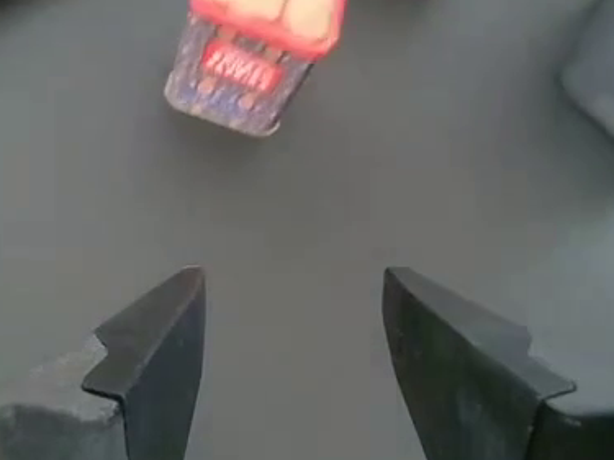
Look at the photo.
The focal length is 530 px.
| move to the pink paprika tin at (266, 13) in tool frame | left 0.1 cm / up 5.5 cm / forward 14.7 cm |
